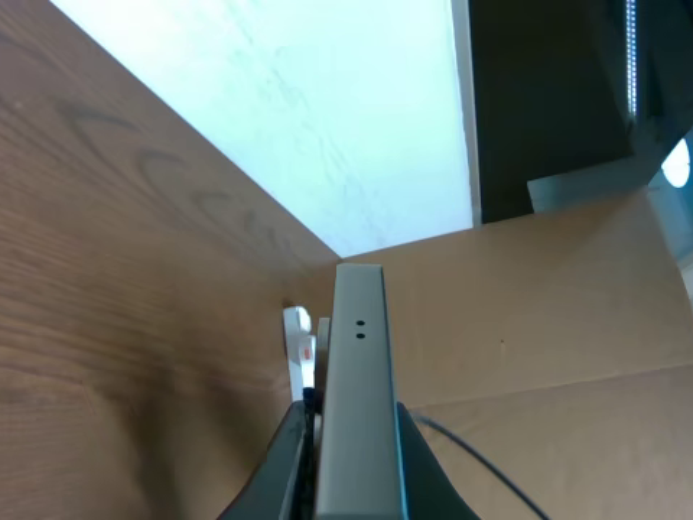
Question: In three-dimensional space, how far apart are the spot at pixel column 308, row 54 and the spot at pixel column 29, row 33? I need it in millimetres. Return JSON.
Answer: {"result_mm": 269}

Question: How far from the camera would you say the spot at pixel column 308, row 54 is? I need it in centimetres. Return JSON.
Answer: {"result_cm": 54.4}

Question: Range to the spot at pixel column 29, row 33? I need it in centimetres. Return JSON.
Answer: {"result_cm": 39.7}

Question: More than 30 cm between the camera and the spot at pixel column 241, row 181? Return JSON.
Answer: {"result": true}

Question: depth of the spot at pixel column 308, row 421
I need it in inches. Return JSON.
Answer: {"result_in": 3.3}

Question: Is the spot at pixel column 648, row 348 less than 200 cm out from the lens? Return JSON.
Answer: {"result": true}

